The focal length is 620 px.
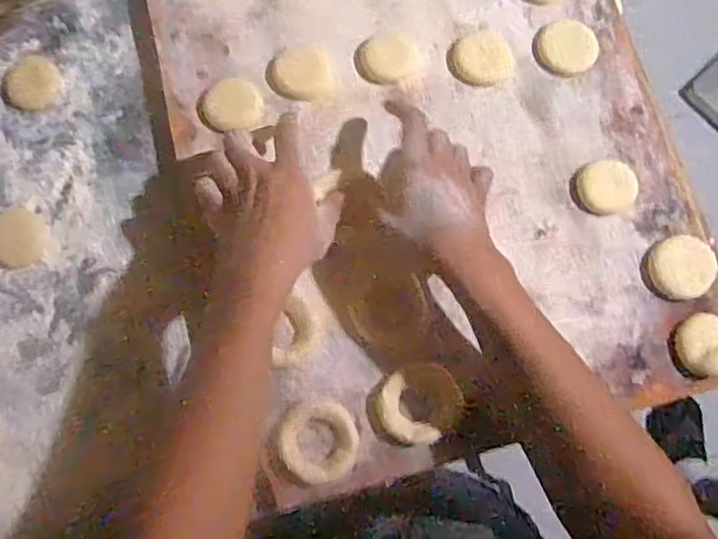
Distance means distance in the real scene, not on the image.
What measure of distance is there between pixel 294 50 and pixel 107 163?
19.4 centimetres

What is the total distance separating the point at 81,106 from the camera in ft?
1.790

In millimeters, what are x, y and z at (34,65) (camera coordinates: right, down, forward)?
(-299, -187, 551)

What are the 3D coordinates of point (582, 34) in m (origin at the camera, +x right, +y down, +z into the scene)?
(0.208, -0.218, 0.558)

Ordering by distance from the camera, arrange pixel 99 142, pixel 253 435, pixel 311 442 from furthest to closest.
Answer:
pixel 99 142 > pixel 311 442 > pixel 253 435

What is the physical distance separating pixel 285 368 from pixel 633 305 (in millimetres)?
293

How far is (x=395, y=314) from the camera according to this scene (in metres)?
0.509

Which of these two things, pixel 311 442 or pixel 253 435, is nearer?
pixel 253 435

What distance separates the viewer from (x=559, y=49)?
557 millimetres

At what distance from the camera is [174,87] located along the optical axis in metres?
0.539

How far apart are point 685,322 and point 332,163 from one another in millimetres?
323

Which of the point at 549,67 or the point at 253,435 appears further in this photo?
the point at 549,67

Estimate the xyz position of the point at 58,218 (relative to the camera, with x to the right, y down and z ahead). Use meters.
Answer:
(-0.257, -0.044, 0.526)

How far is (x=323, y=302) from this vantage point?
0.509 meters

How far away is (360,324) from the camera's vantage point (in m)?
0.509

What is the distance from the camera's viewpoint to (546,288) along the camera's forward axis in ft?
1.749

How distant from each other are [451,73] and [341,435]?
329 millimetres

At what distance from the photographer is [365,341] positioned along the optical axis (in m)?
0.508

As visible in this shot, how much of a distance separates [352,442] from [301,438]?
0.039 m

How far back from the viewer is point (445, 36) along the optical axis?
55.9cm

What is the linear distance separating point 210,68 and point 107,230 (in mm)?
167

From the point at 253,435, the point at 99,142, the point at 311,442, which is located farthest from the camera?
the point at 99,142
